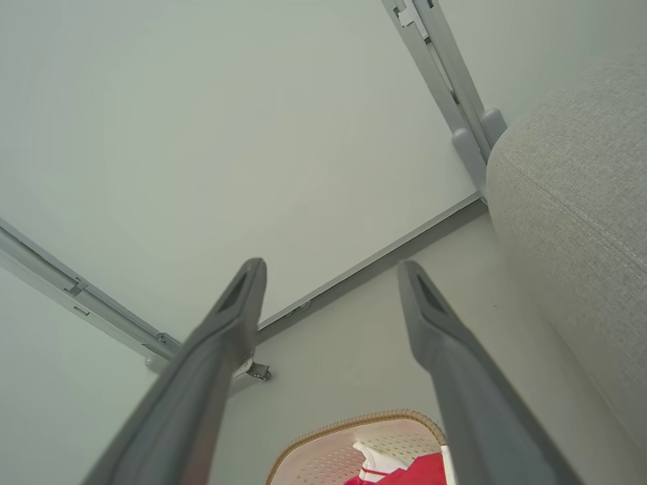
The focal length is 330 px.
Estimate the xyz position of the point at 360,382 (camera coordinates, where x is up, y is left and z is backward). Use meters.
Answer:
(-0.296, -0.080, -0.696)

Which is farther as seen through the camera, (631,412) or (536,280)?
(536,280)

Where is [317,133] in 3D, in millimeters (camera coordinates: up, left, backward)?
(226, 11, -684)

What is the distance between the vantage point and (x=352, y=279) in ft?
3.15

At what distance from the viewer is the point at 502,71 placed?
629 mm

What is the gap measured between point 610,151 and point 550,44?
495 millimetres

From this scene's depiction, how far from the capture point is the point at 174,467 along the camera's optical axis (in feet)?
0.17

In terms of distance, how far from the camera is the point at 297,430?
0.71m

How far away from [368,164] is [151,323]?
0.75 m

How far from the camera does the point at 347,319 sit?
2.796 ft

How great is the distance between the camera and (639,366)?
213mm

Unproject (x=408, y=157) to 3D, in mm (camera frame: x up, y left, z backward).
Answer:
(185, -186, -717)

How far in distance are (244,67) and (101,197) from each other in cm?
44.2

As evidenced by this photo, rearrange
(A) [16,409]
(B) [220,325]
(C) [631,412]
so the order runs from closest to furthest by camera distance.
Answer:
(B) [220,325]
(C) [631,412]
(A) [16,409]

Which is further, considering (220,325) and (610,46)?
(610,46)

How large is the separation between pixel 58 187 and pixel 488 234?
976 millimetres

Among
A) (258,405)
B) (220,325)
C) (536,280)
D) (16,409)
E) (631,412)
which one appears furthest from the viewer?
(258,405)

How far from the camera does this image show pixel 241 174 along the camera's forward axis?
72.3cm

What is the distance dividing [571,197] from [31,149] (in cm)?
93.3

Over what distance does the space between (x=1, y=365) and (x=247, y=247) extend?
525mm

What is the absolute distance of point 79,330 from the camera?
741 millimetres

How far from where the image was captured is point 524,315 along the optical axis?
1.880 ft

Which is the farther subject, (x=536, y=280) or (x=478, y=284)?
(x=478, y=284)
